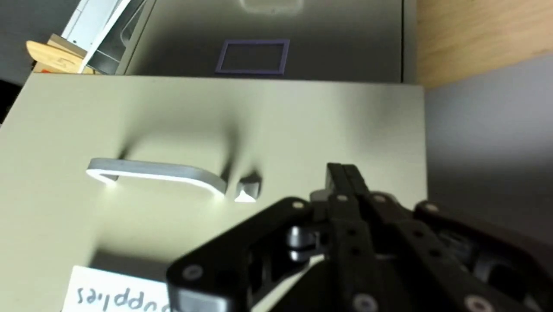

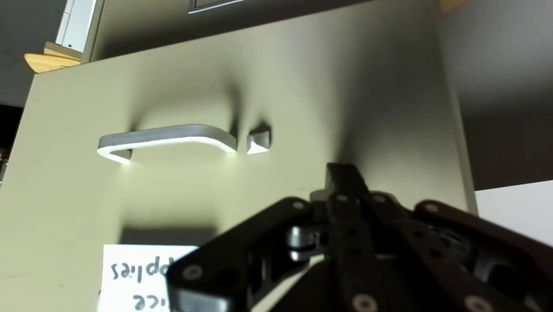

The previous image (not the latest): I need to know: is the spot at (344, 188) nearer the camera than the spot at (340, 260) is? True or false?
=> False
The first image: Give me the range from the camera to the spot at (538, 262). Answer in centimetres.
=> 9 centimetres
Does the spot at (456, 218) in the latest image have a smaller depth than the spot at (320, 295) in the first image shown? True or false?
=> False
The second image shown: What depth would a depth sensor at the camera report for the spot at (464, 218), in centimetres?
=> 11 centimetres
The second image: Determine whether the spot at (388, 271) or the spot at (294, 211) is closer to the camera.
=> The spot at (388, 271)
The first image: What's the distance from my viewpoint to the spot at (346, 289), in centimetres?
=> 7 centimetres
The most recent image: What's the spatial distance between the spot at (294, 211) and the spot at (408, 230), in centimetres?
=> 4 centimetres
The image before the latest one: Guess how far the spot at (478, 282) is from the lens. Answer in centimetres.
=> 7 centimetres
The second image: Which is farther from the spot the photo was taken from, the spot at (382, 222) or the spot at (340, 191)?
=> The spot at (340, 191)
